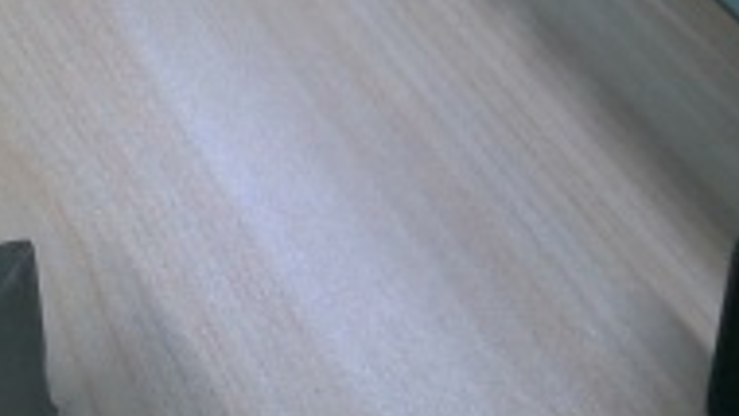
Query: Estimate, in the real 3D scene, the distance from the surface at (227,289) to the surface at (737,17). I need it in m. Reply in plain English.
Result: It comes to 0.089 meters.
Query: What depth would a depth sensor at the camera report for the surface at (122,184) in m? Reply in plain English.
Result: Around 0.116 meters.
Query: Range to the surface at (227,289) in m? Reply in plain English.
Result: The depth is 0.110 meters.
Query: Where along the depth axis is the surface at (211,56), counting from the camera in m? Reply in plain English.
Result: The depth is 0.129 meters.
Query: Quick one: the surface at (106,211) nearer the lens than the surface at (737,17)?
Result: Yes.
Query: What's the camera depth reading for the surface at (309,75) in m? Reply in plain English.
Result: Roughly 0.128 meters from the viewpoint.
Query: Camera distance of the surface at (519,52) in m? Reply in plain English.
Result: I'd estimate 0.132 meters.
